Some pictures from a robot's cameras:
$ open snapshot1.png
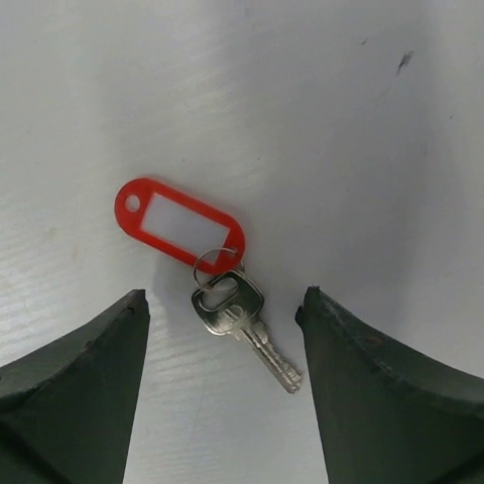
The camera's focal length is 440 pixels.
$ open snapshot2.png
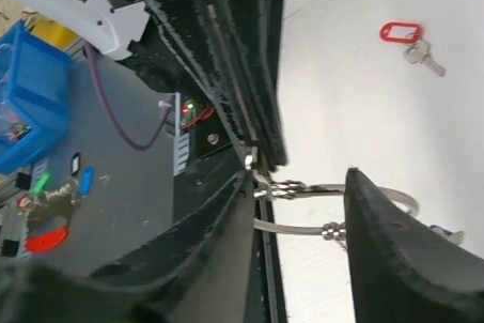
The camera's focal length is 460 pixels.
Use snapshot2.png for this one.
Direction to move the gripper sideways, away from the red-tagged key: left.
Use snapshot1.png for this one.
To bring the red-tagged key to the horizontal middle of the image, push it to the right.
